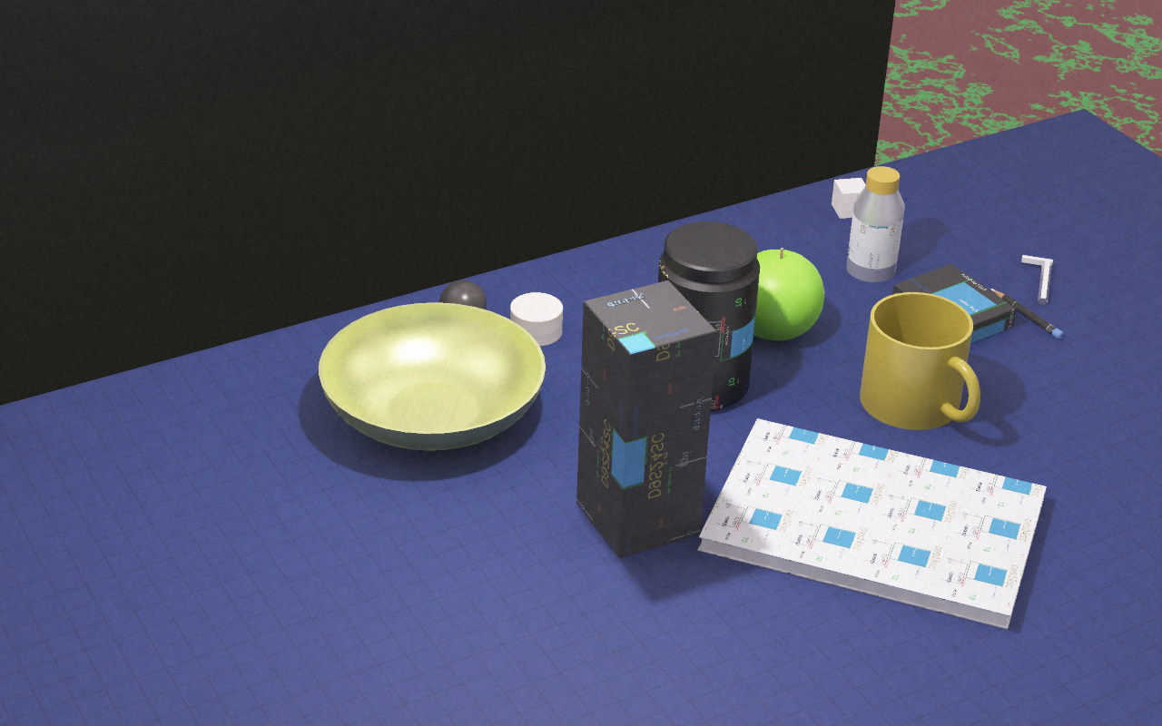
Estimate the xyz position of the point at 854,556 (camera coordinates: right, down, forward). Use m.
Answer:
(0.211, 0.149, 1.546)

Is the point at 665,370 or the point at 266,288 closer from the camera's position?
the point at 665,370

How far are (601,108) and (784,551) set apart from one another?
896mm

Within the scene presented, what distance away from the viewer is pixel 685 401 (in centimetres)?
149.6

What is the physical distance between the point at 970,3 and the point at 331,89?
250.2cm

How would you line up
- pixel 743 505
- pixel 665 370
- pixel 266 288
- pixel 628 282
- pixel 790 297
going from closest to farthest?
pixel 665 370 < pixel 743 505 < pixel 790 297 < pixel 628 282 < pixel 266 288

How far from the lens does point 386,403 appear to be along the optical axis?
5.600ft

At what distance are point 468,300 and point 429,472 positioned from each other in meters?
0.206

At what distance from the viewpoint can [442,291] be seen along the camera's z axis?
70.95 inches

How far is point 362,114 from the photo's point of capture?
7.078ft

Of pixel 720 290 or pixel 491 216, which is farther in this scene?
pixel 491 216

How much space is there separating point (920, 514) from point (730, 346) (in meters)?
0.215

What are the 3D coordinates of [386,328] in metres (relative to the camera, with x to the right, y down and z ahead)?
(-0.170, -0.030, 1.746)

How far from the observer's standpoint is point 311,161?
215.6 centimetres

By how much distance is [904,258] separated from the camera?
1929 mm

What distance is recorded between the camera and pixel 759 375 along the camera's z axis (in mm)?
1763

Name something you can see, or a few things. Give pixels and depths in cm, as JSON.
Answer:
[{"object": "mug", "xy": [915, 372], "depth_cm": 167.0}, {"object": "bowl", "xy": [431, 375], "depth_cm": 174.1}]

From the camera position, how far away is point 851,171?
257.8 centimetres
